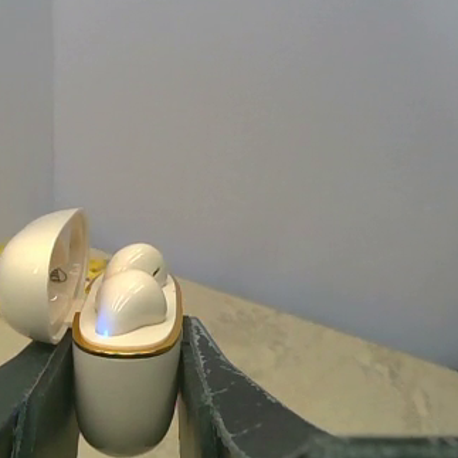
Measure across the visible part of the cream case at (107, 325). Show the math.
Physical size ≈ 5.0 cm
Endpoints: (36, 220), (170, 419)
Apparent size = √((170 − 36)² + (419 − 220)²) = 240 px
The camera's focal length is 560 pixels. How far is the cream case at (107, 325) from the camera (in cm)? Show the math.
Depth = focal length × physical size / apparent size = 560 × 5.0 / 240 = 11.7 cm
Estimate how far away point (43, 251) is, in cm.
10.9
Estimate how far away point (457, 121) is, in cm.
60.9
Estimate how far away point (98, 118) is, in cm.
85.8
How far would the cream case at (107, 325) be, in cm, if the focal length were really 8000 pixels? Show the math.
Depth = focal length × physical size / apparent size = 8000 × 5.0 / 240 = 166.7 cm
